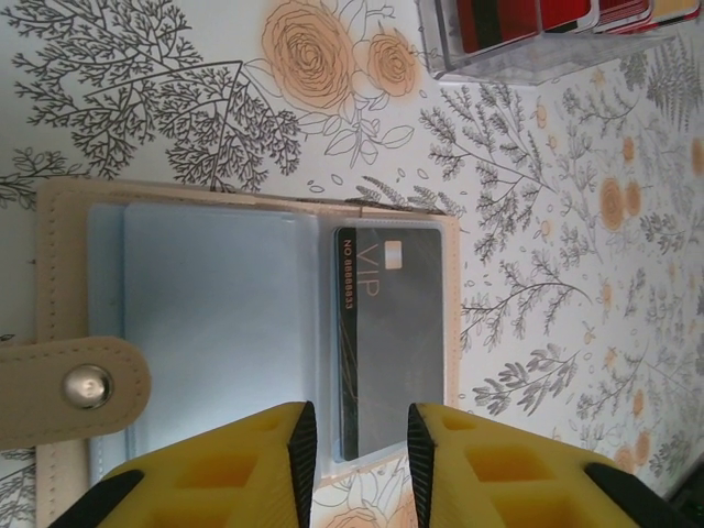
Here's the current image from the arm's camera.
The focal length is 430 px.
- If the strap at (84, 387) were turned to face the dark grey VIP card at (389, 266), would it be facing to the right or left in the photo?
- right
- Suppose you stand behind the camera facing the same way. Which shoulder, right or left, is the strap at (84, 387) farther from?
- right
